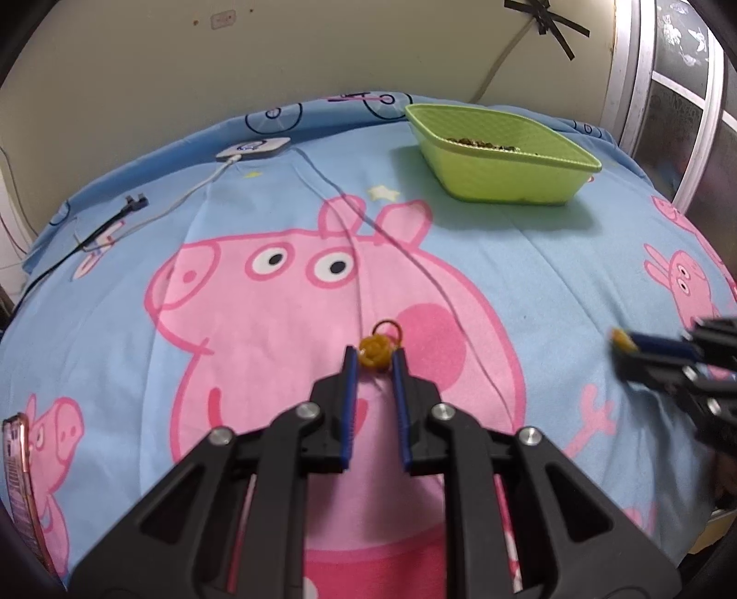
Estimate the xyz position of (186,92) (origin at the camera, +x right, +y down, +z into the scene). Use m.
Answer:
(-0.253, -0.272, 0.252)

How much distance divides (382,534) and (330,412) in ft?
0.18

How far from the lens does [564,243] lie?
0.590 feet

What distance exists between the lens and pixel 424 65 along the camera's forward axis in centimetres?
31.3

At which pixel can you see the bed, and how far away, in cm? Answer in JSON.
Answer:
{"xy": [529, 286], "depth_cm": 15.3}

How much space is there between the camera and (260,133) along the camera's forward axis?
319 millimetres

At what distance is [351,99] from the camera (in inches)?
12.43

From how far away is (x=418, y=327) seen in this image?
0.14 meters

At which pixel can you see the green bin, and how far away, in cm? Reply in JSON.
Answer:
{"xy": [505, 179], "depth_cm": 18.7}

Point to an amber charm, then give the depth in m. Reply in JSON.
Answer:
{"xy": [373, 354], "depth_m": 0.123}

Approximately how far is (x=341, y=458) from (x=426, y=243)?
0.469 feet

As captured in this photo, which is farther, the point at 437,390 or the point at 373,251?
the point at 373,251

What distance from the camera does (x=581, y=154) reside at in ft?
0.66

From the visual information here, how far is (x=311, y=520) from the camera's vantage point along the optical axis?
81mm

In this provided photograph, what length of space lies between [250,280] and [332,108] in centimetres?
27.8

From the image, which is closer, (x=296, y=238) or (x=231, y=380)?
(x=231, y=380)

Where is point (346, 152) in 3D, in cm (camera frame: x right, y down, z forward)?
(-2.9, -15.4, 28.7)

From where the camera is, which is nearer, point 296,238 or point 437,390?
point 437,390

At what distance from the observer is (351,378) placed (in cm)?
9.9
